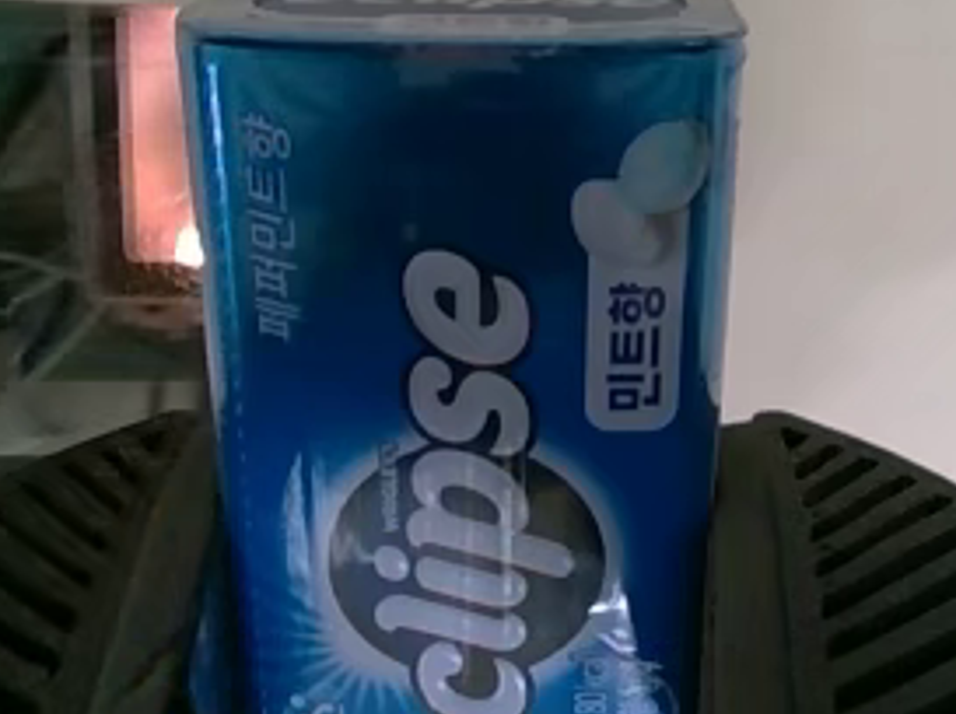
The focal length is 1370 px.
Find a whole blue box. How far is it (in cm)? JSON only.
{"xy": [463, 180], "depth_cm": 9.5}
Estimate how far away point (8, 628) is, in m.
0.092
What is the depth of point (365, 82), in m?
0.092
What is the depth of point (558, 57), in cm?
9.2
